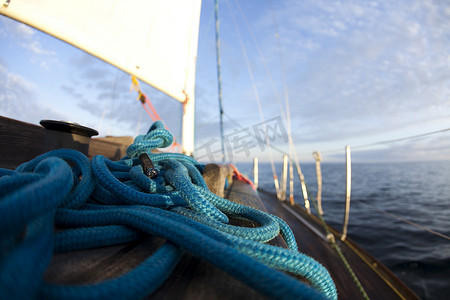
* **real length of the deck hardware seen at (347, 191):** 0.6 m.
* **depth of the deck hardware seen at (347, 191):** 1.5 m.
